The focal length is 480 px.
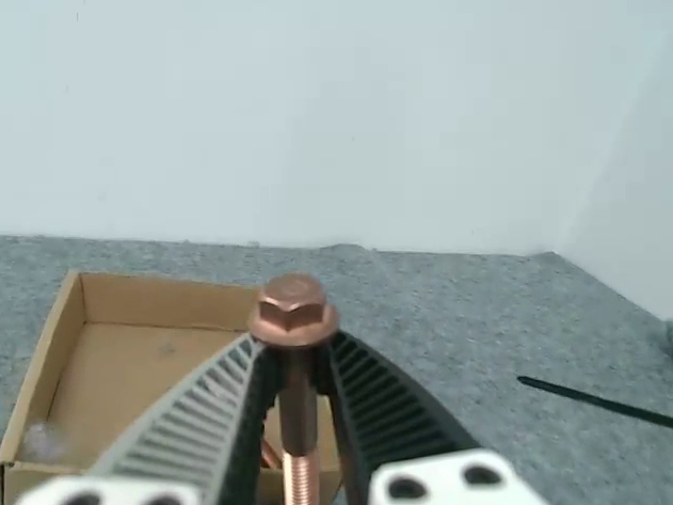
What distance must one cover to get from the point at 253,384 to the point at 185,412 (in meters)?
0.015

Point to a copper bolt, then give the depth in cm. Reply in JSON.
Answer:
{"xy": [293, 315], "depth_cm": 10.4}

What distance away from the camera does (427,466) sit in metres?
0.072

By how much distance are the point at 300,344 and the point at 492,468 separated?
0.046 meters

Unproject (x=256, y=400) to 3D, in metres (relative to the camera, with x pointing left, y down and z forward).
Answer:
(0.016, 0.029, 0.094)

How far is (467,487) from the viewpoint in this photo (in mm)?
70

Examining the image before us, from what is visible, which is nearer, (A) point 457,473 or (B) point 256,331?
(A) point 457,473

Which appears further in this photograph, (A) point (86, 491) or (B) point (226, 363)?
(B) point (226, 363)

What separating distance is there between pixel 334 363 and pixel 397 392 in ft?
0.052

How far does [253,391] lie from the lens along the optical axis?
0.095 meters

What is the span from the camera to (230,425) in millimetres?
84

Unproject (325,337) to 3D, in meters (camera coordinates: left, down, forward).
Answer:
(0.002, 0.019, 0.107)

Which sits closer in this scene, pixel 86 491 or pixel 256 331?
pixel 86 491

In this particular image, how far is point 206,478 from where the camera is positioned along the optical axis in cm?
7.4

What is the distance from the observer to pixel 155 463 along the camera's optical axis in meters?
0.077

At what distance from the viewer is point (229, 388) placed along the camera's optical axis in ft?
0.308

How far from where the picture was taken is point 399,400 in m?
0.089
